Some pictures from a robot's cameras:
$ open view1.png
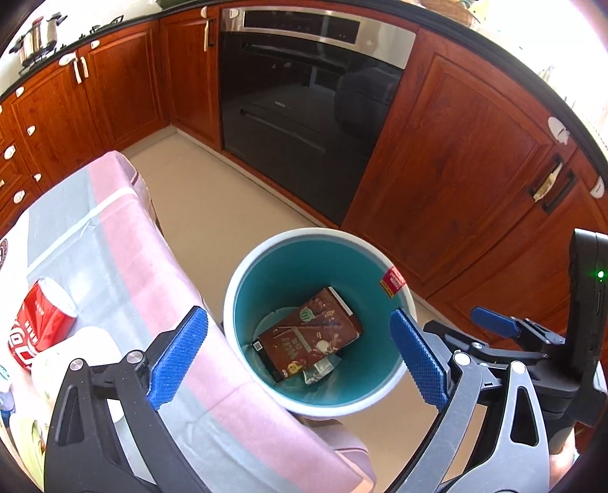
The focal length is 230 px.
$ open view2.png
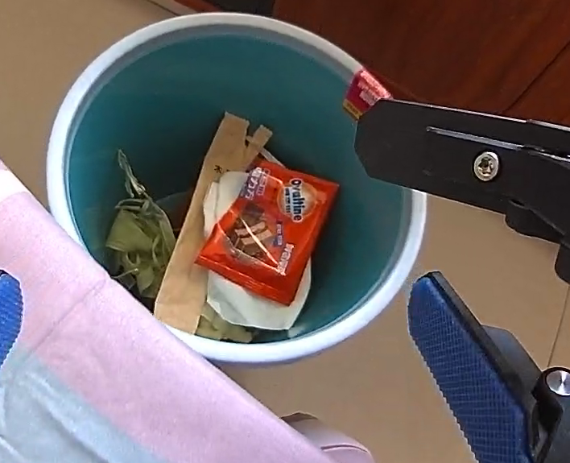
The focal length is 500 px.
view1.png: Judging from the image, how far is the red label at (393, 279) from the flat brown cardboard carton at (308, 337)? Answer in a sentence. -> Measured point to point, the red label at (393, 279) and the flat brown cardboard carton at (308, 337) are 185 millimetres apart.
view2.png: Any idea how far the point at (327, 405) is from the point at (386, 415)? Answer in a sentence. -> The segment joining the point at (327, 405) and the point at (386, 415) has a length of 95 millimetres.
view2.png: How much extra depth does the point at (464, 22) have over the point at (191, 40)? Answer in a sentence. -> The point at (464, 22) sits deeper in the scene than the point at (191, 40), by 225 millimetres.
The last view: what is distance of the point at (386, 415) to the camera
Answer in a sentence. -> The point at (386, 415) has a depth from the camera of 694 millimetres.
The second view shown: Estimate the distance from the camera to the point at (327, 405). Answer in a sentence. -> The distance from the camera to the point at (327, 405) is 680 millimetres.
